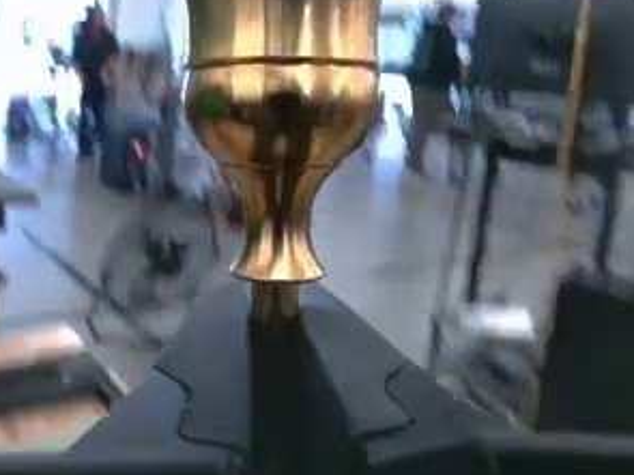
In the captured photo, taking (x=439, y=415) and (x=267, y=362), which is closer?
(x=439, y=415)

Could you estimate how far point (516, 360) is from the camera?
2941mm

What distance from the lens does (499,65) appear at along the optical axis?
2794 millimetres

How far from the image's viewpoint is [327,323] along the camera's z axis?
0.089 meters

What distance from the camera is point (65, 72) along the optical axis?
4.983 meters

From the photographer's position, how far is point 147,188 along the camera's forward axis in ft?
16.075

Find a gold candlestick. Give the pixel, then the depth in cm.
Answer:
[278, 35], 8.6 cm

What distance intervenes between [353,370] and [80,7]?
545.3 cm

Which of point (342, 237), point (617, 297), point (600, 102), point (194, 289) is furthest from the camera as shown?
point (342, 237)

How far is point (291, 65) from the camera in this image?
8.7 cm

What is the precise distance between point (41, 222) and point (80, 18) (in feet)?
5.972

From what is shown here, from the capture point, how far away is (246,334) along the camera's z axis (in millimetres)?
85

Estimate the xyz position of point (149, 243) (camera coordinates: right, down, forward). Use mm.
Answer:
(-678, 27, 2755)

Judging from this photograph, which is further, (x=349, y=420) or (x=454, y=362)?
(x=454, y=362)

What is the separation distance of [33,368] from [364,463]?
0.751 m

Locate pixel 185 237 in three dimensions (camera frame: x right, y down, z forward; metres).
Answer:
(-0.540, 0.000, 2.819)

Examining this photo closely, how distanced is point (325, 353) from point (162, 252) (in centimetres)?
277.5

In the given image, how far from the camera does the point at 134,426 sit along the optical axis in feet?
0.201
